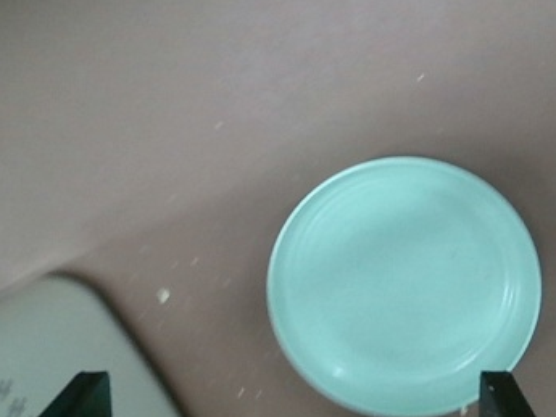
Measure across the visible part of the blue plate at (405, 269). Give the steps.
Actual span ≈ 20.0 cm
Edges: (303, 374), (504, 200)
Span in the image = √((504 − 303)² + (374 − 200)²) = 266 px
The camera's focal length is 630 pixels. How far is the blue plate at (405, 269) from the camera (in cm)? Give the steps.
Distance = focal length × actual span ÷ span in the image = 630 × 20.0 ÷ 266 = 47.4 cm
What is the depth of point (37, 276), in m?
0.50
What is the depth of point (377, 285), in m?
0.47
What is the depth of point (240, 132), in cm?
47.5
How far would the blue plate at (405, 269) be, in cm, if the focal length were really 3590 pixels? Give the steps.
Distance = focal length × actual span ÷ span in the image = 3590 × 20.0 ÷ 266 = 269.9 cm
